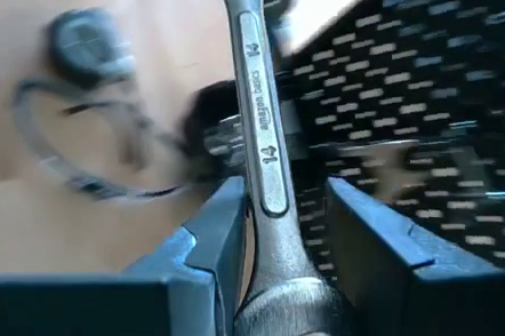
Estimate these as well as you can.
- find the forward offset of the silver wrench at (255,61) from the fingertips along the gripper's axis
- 1.1cm
